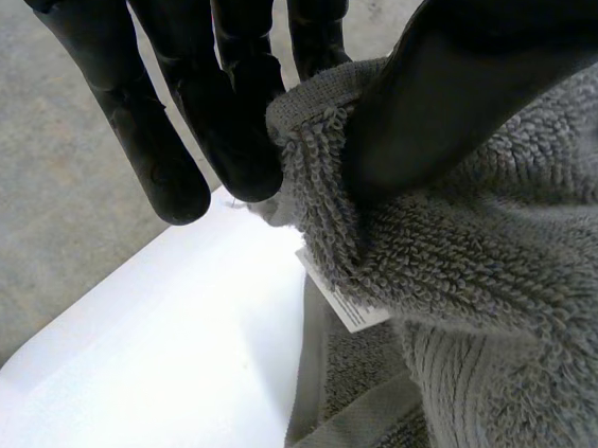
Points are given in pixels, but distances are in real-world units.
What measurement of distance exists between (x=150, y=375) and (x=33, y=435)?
13.9 cm

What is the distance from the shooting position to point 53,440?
0.381 meters

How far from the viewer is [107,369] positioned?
0.427m

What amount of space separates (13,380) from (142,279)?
0.659 feet

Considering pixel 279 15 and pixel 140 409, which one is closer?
pixel 140 409

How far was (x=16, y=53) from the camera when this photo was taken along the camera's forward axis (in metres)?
0.498

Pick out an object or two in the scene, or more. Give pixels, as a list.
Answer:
- label [343, 306]

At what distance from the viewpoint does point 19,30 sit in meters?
0.493

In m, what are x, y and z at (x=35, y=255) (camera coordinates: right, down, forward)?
(-0.363, 0.044, 0.572)

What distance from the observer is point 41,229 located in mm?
565

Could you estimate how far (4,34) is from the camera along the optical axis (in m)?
0.488

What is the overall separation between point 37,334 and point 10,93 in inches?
13.00

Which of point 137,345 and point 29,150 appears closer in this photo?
point 137,345

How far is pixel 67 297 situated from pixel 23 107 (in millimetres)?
267

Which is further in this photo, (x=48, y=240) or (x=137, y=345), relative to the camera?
(x=48, y=240)

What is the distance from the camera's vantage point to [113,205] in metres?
0.592

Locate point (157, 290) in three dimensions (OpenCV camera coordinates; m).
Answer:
(-0.169, 0.080, 0.498)

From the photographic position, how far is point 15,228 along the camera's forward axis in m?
0.552
